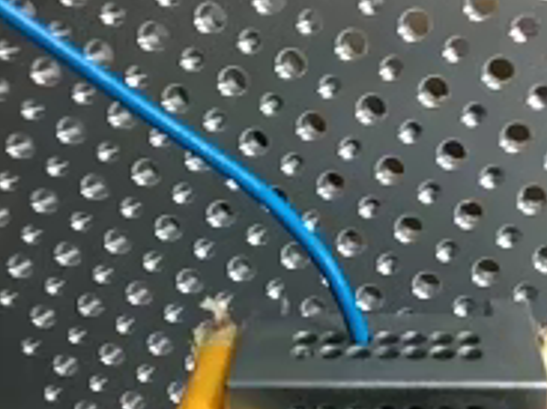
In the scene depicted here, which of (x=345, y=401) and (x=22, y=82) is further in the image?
(x=22, y=82)

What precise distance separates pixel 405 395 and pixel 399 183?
0.174 m

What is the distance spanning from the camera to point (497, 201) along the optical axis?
0.890ft

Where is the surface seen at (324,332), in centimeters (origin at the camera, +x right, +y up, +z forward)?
(0.7, -1.7, 12.1)

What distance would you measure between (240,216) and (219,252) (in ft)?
0.052

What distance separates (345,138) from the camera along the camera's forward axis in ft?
0.920

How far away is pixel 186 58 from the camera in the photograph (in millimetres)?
290

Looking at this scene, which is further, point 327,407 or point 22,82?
point 22,82

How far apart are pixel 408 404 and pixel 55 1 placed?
22.2 centimetres

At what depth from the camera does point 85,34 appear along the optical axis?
0.970 ft

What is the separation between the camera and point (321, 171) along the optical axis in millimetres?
286

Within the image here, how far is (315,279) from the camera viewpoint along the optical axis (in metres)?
0.299

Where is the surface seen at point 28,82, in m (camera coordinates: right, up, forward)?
(-0.079, 0.040, 0.307)

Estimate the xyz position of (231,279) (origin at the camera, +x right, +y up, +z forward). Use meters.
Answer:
(-0.014, -0.025, 0.308)

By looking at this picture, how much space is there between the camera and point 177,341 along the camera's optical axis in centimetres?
32.2

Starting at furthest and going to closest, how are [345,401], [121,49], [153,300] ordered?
[153,300], [121,49], [345,401]

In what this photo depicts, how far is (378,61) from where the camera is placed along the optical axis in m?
0.270

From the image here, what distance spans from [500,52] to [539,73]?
1.3 cm

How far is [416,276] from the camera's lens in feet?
0.943

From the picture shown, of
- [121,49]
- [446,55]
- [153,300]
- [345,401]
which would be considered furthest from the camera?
[153,300]

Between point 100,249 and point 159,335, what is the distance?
0.123 feet

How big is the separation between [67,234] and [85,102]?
4.8 centimetres
